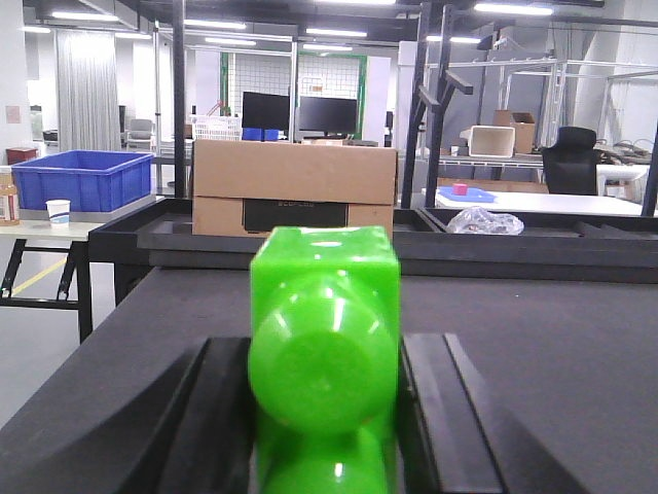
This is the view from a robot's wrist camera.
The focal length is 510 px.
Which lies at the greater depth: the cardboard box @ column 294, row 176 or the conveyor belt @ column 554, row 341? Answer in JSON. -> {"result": "cardboard box"}
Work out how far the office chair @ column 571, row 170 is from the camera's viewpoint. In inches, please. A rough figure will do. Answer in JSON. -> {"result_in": 120}
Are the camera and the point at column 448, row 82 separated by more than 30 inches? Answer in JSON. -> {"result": true}
